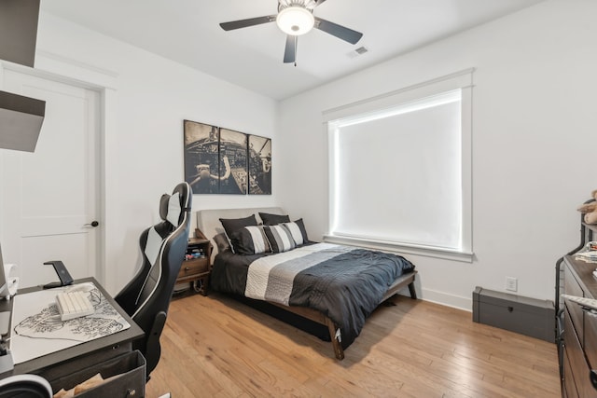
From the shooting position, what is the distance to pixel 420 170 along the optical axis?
10.1 ft

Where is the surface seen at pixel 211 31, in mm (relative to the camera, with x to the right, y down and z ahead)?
(-868, -1671, 2666)

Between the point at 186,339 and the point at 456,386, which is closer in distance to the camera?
the point at 456,386

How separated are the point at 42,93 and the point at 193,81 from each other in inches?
59.2

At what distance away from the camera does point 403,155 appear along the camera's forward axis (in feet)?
10.5

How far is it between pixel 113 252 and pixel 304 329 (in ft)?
6.88

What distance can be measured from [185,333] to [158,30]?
2.87m

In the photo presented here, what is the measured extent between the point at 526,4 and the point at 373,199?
2274 millimetres

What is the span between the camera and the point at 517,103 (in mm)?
2434

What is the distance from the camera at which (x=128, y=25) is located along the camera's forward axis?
8.46ft

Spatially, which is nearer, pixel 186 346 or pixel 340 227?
pixel 186 346

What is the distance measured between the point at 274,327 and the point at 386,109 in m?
2.72

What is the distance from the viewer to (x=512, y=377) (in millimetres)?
1714

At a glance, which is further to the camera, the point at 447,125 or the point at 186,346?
the point at 447,125

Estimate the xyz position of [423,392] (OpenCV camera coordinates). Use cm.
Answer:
(75, 116, 160)

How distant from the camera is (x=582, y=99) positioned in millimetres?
2152

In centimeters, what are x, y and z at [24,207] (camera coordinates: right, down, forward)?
(-244, 7, 239)

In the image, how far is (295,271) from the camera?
7.89ft

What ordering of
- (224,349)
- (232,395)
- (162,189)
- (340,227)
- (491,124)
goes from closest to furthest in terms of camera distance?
(232,395), (224,349), (491,124), (162,189), (340,227)

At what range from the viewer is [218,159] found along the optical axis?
3680mm

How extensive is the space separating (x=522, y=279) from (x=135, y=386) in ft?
9.83

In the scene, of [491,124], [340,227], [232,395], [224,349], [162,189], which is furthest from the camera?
[340,227]

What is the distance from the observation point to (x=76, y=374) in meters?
0.80
